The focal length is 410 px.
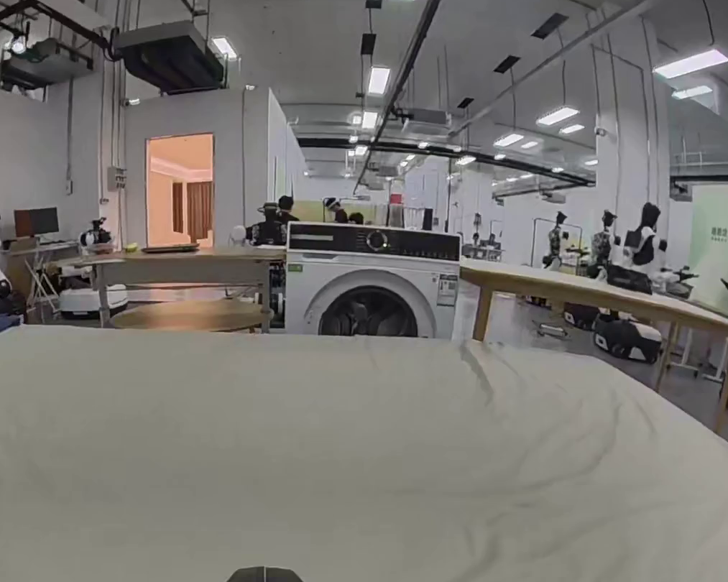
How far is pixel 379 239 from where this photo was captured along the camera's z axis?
1.36m

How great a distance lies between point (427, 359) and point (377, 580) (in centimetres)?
59.5

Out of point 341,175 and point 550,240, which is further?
point 341,175

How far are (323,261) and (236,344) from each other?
0.57 meters

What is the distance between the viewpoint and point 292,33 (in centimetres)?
734.8

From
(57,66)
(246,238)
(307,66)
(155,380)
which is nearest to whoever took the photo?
(155,380)

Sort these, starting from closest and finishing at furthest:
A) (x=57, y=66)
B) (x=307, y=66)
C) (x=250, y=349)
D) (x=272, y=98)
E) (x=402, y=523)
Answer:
1. (x=402, y=523)
2. (x=250, y=349)
3. (x=57, y=66)
4. (x=272, y=98)
5. (x=307, y=66)

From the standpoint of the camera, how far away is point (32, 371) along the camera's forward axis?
56.9 cm

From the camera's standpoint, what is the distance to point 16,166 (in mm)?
4053

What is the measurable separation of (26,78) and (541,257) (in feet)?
28.09

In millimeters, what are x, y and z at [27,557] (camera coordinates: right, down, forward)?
(-256, 197, 189)

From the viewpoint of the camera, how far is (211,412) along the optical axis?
0.50 meters

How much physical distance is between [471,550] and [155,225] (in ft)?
23.44

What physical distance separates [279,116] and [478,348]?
6.82 meters

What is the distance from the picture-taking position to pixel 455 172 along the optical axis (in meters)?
7.85

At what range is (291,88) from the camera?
796.2 centimetres

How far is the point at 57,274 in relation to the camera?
10.947ft

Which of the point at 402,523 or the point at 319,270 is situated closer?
the point at 402,523

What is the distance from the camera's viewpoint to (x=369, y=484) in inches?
14.89

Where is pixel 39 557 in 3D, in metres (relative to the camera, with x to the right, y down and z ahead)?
(-0.247, 0.197, 0.195)

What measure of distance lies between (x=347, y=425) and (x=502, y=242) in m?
7.82

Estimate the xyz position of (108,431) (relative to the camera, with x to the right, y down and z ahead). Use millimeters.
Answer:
(-312, 163, 409)

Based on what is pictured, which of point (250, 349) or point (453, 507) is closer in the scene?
point (453, 507)
